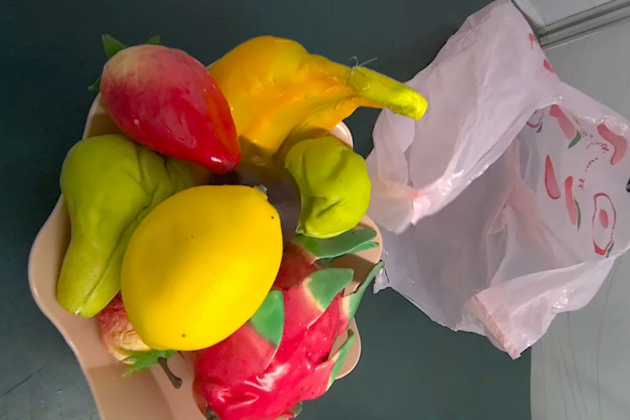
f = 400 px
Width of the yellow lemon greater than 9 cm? nope
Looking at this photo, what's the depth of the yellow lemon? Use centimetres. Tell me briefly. The camera sees the yellow lemon at a depth of 17.7 cm.
